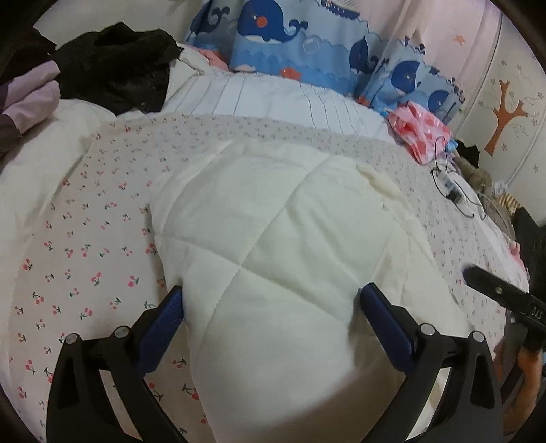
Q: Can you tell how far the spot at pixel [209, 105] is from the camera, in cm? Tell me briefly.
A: Looks like 50.9 centimetres.
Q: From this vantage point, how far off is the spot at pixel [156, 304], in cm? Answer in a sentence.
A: It's 18.1 centimetres away.
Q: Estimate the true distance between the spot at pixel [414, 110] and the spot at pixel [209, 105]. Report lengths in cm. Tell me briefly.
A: approx 100.7 centimetres
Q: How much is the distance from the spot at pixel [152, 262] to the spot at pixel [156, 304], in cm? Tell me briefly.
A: Around 5.0 centimetres.
